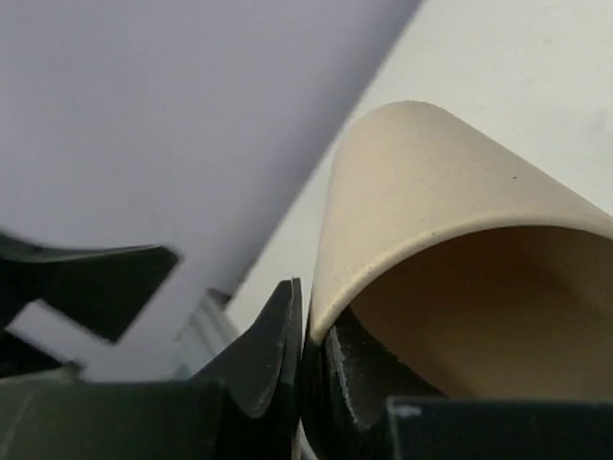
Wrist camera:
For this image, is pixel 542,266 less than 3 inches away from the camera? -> no
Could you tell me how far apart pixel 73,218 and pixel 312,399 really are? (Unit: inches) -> 23.9
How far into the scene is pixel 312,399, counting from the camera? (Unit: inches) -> 4.2
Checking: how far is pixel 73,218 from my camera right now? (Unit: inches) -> 25.4
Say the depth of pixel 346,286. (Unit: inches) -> 4.2
